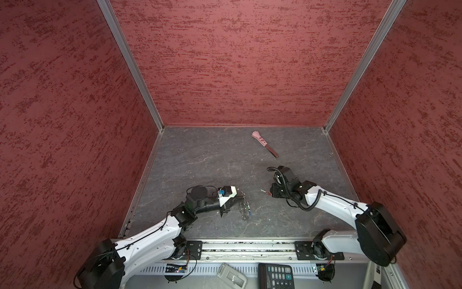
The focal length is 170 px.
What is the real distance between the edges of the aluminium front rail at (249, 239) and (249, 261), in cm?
8.3
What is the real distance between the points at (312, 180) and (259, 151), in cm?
34.8
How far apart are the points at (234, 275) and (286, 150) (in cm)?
72.2
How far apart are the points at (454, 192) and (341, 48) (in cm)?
71.6
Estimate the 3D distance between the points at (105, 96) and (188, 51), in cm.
43.1
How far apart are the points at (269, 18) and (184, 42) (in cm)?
40.8
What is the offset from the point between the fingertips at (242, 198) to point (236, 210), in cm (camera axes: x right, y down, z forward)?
-2.8, 10.9, 14.4
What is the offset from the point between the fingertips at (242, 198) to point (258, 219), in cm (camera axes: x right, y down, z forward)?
8.0, 13.9, 11.8
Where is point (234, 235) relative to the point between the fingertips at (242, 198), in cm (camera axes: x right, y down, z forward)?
-3.6, 19.4, 7.8
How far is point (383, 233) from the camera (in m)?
0.427
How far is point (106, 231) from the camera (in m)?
0.753
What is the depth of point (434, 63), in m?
0.599
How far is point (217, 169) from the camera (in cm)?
101.7
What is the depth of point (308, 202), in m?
0.613
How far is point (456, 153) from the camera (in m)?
0.537
